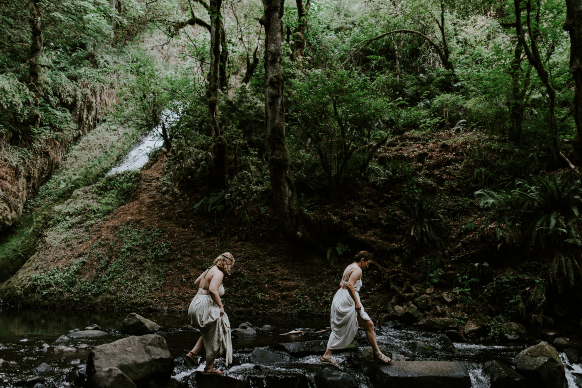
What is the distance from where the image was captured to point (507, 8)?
12.6m

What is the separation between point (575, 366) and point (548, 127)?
29.0 ft

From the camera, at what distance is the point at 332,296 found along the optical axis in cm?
985

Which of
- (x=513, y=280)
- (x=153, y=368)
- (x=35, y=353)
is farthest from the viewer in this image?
(x=513, y=280)

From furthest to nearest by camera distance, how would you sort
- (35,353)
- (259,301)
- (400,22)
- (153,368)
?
(400,22) > (259,301) > (35,353) > (153,368)

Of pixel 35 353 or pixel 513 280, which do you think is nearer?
pixel 35 353

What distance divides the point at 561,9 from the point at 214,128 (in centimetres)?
1189

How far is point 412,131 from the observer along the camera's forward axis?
51.6ft

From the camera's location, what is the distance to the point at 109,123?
2078cm

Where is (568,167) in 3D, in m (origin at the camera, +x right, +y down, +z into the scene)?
(8.46, -0.80, 10.30)

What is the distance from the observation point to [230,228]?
12.7 meters

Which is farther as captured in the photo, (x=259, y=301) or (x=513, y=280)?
(x=259, y=301)

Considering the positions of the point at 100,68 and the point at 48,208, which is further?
the point at 100,68

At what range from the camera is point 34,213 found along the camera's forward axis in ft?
52.1

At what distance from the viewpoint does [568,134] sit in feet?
37.7

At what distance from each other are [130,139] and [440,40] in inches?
776

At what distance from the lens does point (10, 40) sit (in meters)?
16.0

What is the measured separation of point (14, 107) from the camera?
47.7 feet

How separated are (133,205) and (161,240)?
3569 mm

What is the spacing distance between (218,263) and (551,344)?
6.53m

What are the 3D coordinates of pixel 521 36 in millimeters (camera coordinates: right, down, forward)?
(6672, -4552, 9766)

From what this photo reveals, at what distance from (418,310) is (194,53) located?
14872 mm

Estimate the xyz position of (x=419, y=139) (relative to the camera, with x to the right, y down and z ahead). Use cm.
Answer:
(595, -254, 1567)
